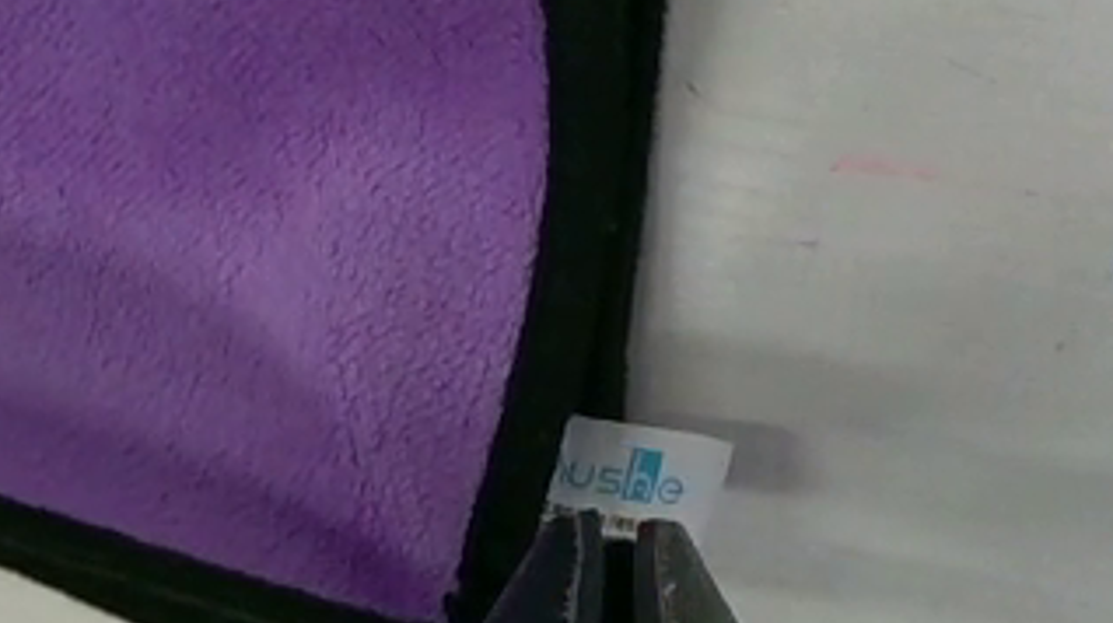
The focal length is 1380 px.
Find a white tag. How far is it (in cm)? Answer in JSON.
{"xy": [624, 470], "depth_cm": 19.9}
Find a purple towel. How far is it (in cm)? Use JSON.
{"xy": [89, 145], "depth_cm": 20.4}
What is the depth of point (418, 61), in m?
0.182
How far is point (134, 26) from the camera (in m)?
0.191
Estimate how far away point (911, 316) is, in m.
0.188
